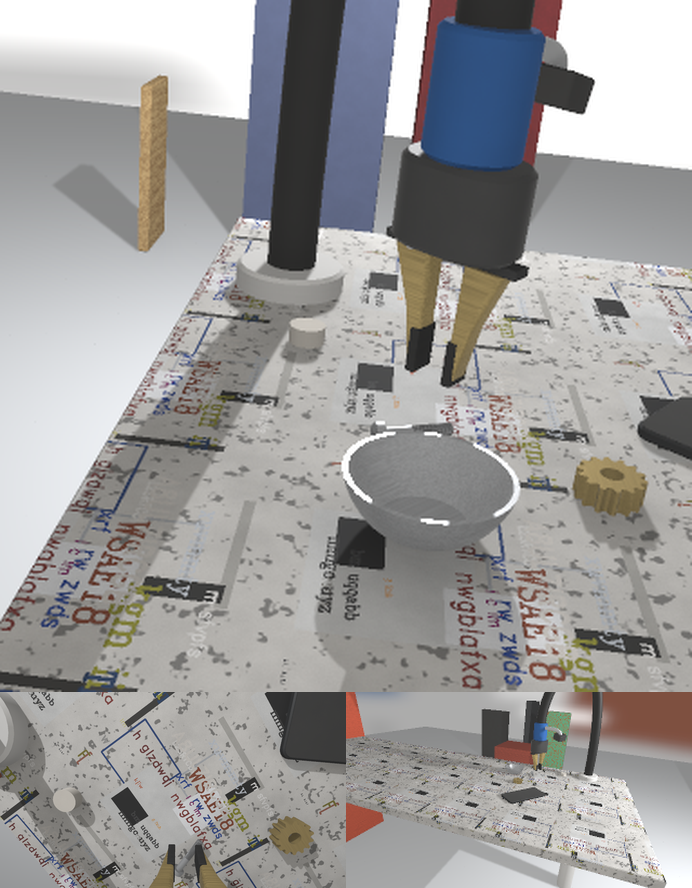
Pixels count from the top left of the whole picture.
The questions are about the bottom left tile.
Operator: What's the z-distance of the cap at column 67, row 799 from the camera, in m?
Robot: 0.19 m or so.
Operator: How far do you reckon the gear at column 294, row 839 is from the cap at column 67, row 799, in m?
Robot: About 0.26 m apart.
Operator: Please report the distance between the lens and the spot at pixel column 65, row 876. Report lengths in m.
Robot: Maybe 0.23 m.
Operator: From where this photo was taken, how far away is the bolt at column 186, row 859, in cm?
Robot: Close to 20 cm.
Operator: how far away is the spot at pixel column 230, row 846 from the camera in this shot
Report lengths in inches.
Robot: The camera is 8 in from the spot at pixel column 230, row 846.
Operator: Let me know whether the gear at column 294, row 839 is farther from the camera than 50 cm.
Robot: No
